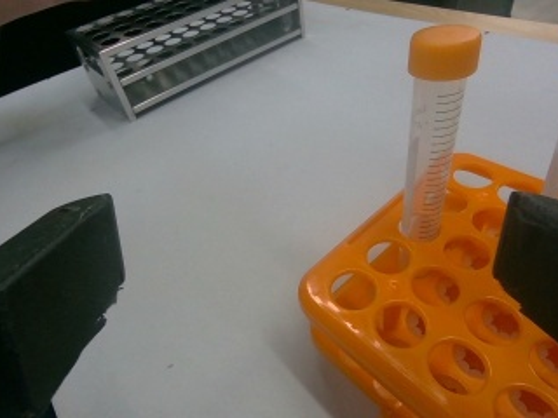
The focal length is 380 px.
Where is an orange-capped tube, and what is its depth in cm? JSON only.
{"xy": [443, 46], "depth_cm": 11.2}
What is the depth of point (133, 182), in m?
0.312
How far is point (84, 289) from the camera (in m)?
0.072
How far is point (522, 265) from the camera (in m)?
0.077
